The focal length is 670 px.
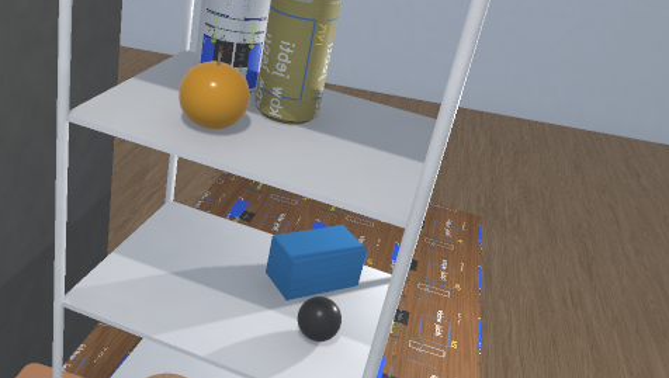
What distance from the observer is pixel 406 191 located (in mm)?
542

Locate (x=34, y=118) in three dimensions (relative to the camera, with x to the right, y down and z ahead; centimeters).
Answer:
(-53.2, -12.5, 115.1)

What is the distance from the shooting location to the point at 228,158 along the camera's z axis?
0.531 meters

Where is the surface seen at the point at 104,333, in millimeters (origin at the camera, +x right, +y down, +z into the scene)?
(-307, 193, 888)

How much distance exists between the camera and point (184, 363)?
2.846 feet

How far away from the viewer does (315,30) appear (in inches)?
22.31

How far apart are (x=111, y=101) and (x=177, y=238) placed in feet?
0.743

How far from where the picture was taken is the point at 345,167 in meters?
0.557

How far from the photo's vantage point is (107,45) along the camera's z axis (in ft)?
4.407

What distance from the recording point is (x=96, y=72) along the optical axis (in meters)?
1.328

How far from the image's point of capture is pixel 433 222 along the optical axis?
1.334m
